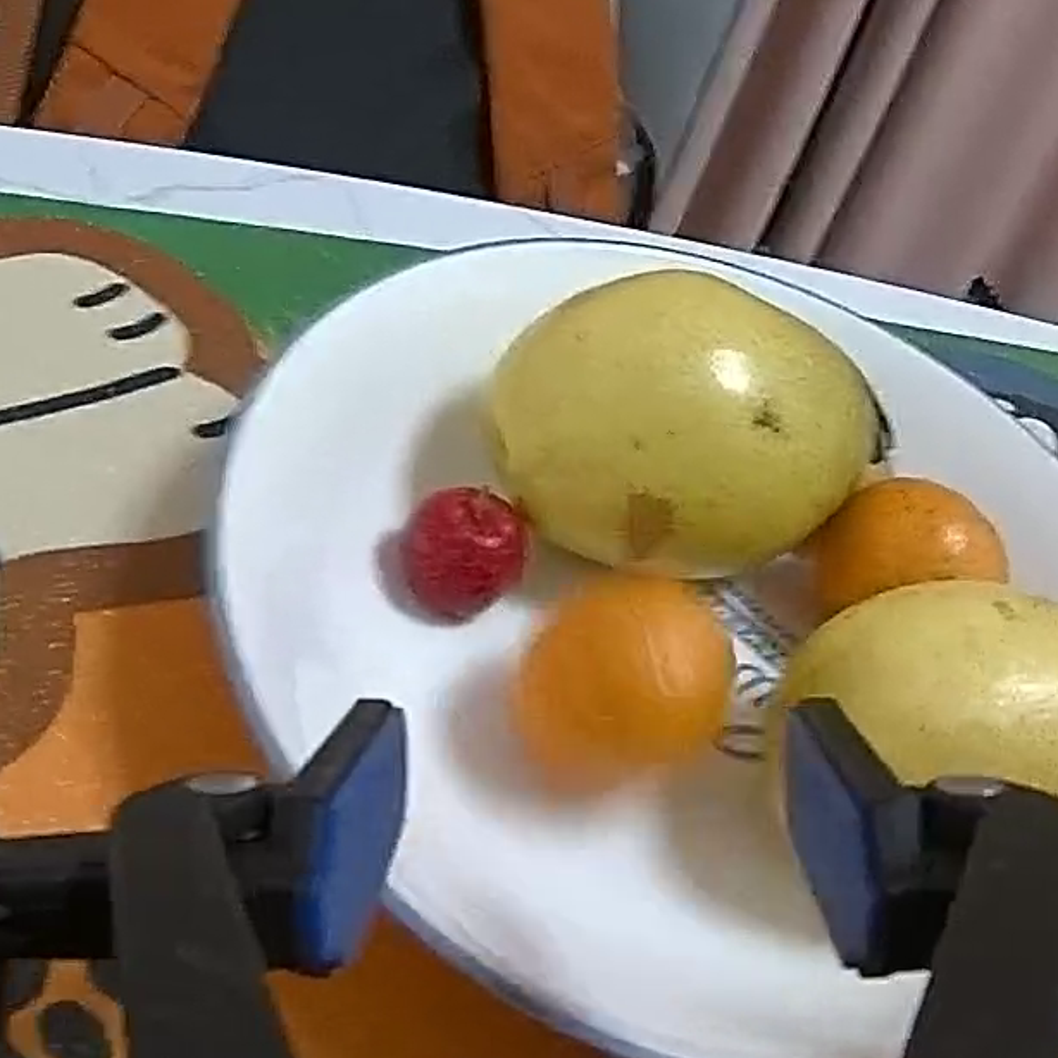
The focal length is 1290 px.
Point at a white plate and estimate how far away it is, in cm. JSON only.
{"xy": [647, 919], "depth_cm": 21.3}
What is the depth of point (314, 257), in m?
0.34
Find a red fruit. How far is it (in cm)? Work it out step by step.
Location: (464, 538)
Edges: (408, 591), (514, 505)
Span in pixels = sqrt((514 - 408)**2 + (591 - 505)**2) = 136 px
Actual span ~ 2.7 cm
Distance = focal length * actual span / span in pixels = 1290 * 2.7 / 136 = 25.6 cm
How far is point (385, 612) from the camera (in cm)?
24.1
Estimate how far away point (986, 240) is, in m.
1.83
